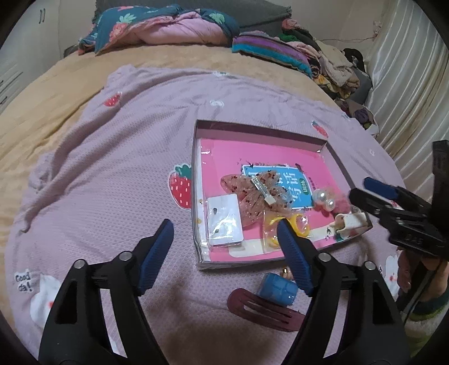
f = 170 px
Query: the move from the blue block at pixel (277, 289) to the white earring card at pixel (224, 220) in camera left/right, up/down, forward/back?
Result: 5.9 cm to the left, 7.2 cm up and 4.7 cm forward.
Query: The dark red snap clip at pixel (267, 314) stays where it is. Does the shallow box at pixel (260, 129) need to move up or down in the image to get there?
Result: Down.
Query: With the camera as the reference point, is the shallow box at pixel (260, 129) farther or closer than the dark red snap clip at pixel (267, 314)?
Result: Farther.
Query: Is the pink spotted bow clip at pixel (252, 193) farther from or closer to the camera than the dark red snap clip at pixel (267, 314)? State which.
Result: Farther.
